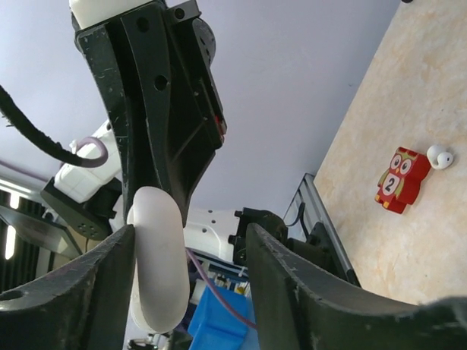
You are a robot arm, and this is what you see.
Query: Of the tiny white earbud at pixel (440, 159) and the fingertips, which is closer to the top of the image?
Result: The tiny white earbud at pixel (440, 159).
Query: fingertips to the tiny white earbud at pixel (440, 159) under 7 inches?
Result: No.
